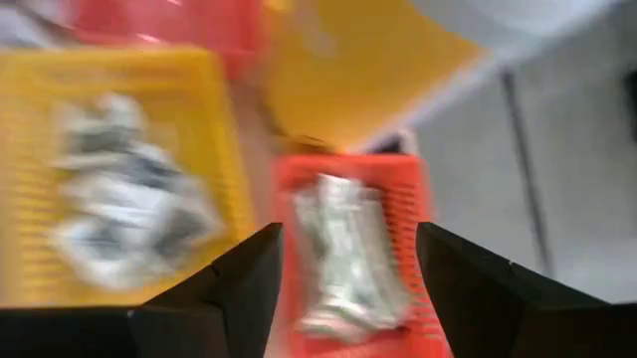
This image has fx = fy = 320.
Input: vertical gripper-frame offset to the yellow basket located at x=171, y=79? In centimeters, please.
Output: 4.3 up
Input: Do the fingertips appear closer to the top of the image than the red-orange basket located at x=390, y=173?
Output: no
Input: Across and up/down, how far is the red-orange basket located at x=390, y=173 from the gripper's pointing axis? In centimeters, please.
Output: 4.1 right, 3.0 down
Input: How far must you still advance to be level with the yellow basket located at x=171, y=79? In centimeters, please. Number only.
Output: 12.2
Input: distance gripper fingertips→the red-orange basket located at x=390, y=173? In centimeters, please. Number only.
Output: 15.3
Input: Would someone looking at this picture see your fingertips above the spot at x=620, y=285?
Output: yes
